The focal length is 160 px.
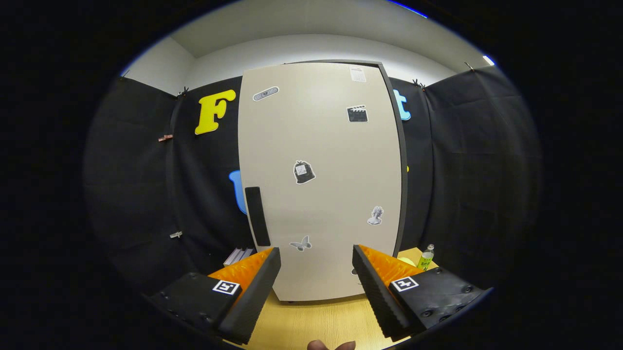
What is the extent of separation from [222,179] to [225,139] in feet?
0.797

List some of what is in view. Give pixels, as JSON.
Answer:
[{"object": "cabinet", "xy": [319, 180]}, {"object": "wood floor", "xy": [311, 323]}]

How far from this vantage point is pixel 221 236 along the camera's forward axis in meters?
0.701

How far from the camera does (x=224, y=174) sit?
73.0cm

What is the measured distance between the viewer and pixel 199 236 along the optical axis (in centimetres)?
66.3

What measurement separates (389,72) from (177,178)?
1.571m

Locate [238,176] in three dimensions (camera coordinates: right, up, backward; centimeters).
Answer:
(-37.7, 2.9, -72.1)

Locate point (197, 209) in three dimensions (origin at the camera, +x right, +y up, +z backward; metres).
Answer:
(-0.630, -0.175, -0.677)

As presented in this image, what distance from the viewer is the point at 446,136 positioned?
2.352ft

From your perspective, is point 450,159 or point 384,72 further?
point 450,159

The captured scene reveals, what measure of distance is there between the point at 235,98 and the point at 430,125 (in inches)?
48.61

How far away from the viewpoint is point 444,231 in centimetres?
74.4

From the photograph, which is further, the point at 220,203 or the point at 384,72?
the point at 220,203

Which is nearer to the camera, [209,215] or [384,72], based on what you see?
[384,72]

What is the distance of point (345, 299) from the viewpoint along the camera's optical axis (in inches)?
15.73

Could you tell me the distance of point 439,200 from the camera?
80.4cm

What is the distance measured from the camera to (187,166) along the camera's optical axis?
664 millimetres

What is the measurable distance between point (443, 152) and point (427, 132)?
187mm
